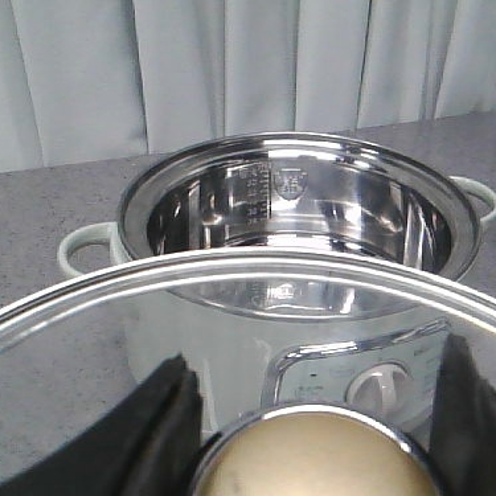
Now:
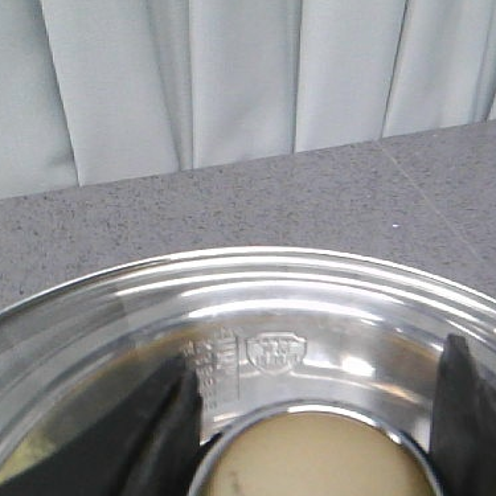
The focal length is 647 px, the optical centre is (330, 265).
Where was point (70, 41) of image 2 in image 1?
[152, 48]
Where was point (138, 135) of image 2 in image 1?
[189, 117]
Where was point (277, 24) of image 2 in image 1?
[281, 41]
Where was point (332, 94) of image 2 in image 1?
[320, 93]
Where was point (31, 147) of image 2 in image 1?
[120, 122]
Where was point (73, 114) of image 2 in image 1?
[149, 99]
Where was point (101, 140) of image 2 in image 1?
[165, 119]
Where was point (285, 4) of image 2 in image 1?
[286, 28]
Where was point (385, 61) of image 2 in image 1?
[356, 70]
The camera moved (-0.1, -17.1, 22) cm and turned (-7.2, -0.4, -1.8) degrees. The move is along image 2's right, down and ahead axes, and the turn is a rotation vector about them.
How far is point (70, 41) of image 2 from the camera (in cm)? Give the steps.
Match in image 1: (152, 48)
Lens distortion: small
Without the rotation = (152, 48) rotated by (7.2, 0.4, 1.8) degrees = (156, -52)
Shift in y = -52 - 41 = -93 px
Pixels from centre = -52 - 265 = -317 px
Depth = (focal length * move down - pixels from centre * move ahead) / shift = (647 * (-17.1) - (-317) * 22) / (-93) = (-11063.7 - (-6974)) / (-93) = -4089.7 / (-93) = 44.0 cm
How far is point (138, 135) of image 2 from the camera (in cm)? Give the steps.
Match in image 1: (189, 117)
Lens distortion: small
Without the rotation = (189, 117) rotated by (7.2, 0.4, 1.8) degrees = (195, 24)
Shift in y = 24 - 135 = -111 px
Pixels from centre = 24 - 265 = -241 px
Depth = (focal length * move down - pixels from centre * move ahead) / shift = (647 * (-17.1) - (-241) * 22) / (-111) = (-11063.7 - (-5302)) / (-111) = -5761.7 / (-111) = 51.9 cm
